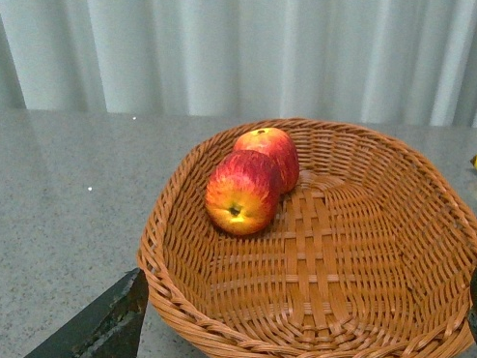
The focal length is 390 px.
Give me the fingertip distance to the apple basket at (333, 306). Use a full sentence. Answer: Measured from the fingertips, the apple basket is 0.189 m away.
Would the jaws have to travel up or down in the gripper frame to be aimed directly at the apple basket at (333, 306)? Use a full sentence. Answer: In the gripper's own frame, the vertical direction toward the apple basket at (333, 306) is down.
